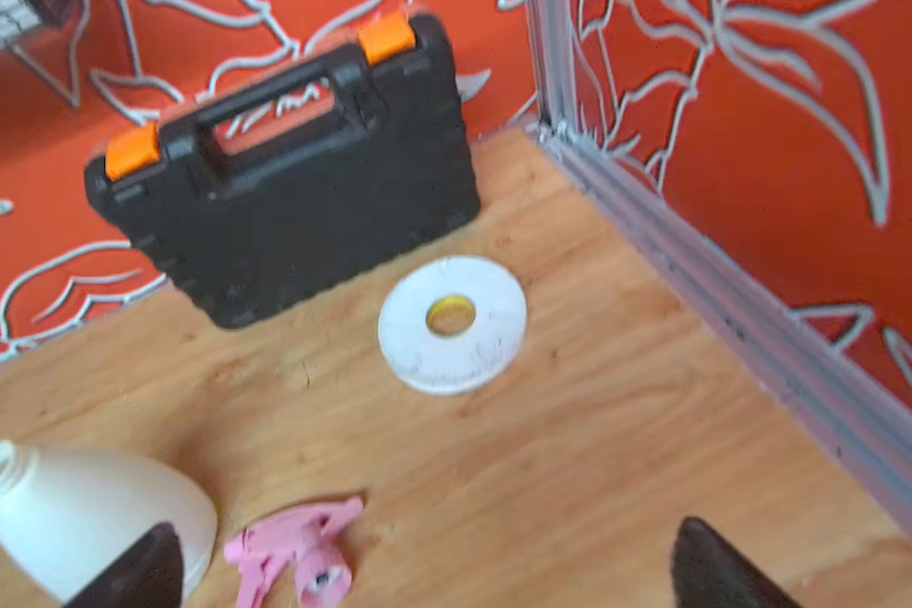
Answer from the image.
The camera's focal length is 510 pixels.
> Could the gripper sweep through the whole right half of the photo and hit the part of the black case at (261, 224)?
no
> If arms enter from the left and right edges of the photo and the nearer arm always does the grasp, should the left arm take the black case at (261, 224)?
yes
